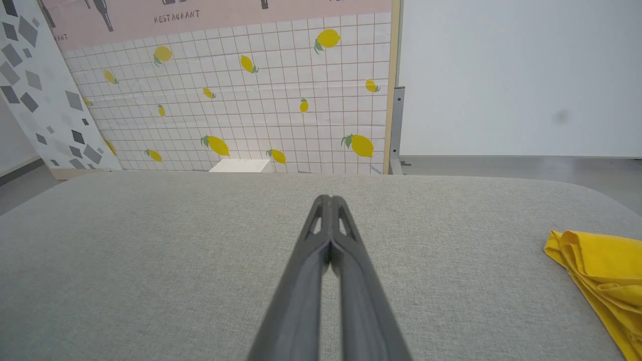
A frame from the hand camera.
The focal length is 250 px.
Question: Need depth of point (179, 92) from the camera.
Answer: 936 mm or so.

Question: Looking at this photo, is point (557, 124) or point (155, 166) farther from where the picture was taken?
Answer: Point (155, 166).

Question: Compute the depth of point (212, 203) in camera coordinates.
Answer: I'd say 380 mm.

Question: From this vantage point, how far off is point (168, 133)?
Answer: Point (168, 133) sits about 1051 mm away.

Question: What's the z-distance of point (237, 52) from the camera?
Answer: Roughly 826 mm.

